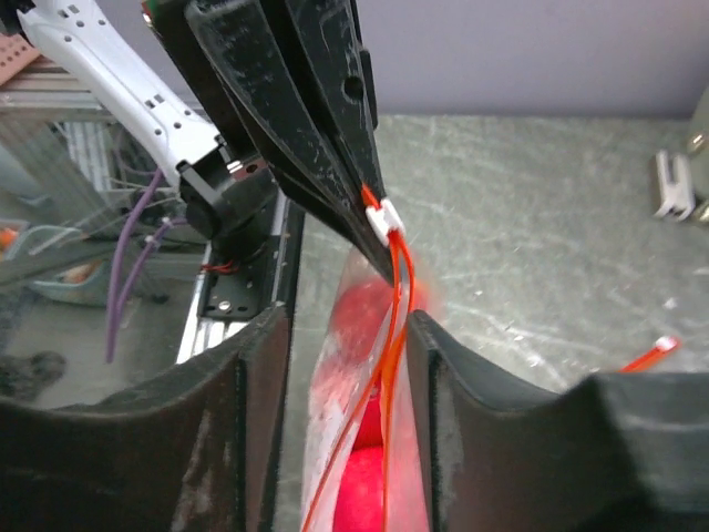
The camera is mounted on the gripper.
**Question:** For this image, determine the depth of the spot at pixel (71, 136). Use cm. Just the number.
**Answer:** 93.2

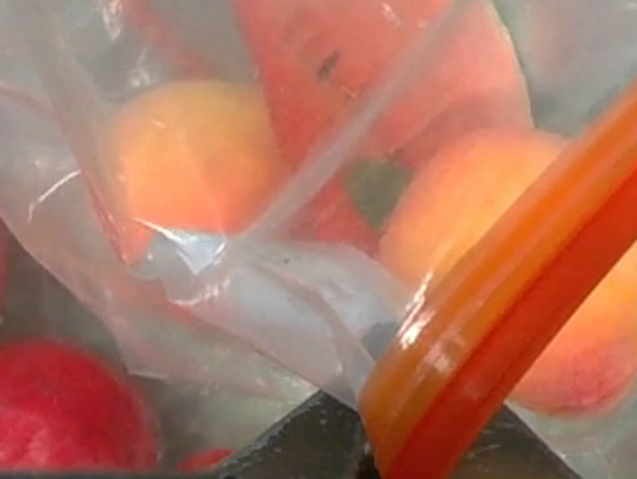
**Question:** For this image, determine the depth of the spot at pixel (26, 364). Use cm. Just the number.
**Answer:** 29.1

